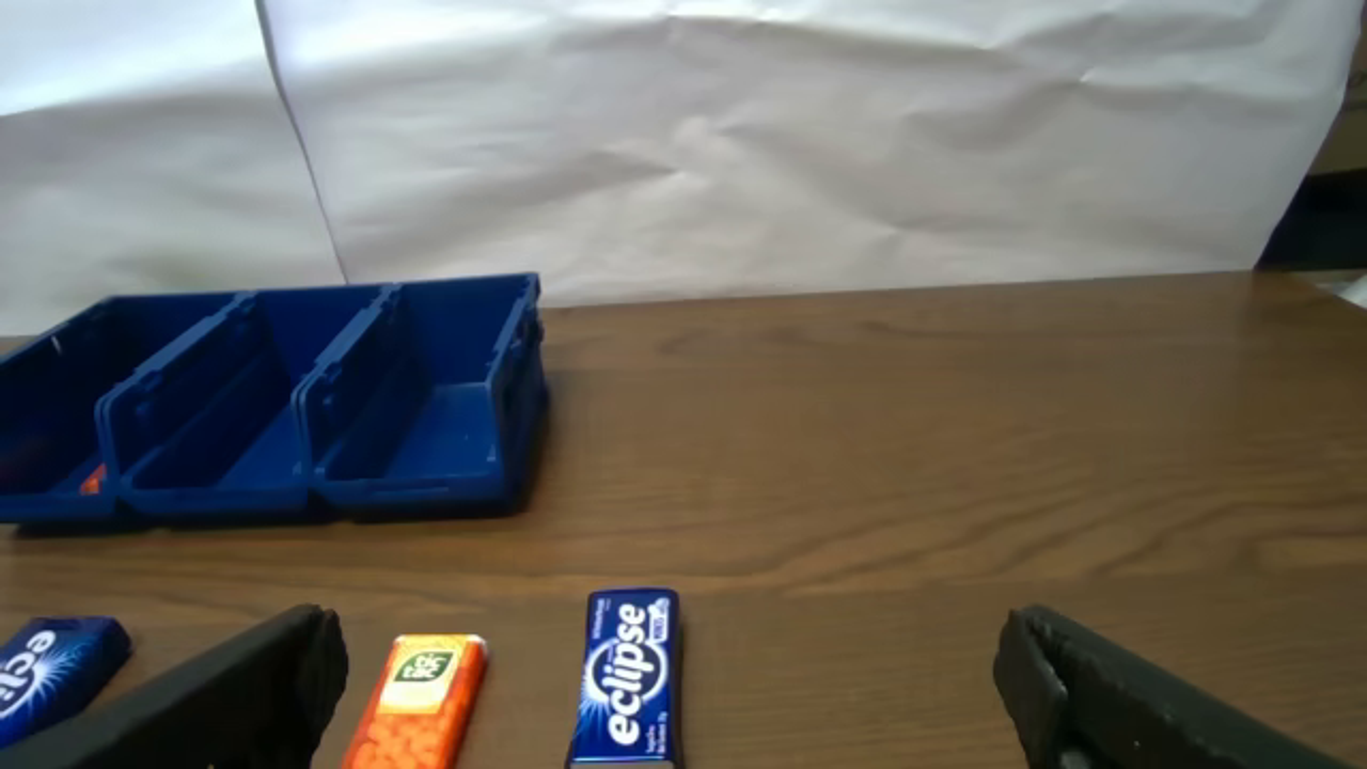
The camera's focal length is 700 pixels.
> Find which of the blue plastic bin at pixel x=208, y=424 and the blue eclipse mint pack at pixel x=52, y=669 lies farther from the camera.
blue plastic bin
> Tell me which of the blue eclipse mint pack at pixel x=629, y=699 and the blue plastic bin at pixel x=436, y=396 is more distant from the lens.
blue plastic bin
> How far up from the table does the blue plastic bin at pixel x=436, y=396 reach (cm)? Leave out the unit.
8.2
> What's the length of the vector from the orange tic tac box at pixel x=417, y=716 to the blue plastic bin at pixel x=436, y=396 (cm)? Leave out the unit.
27.2
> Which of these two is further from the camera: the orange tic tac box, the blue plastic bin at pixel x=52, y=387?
blue plastic bin
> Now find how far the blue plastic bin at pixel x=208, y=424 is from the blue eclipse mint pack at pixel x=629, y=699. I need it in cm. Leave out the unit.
31.9
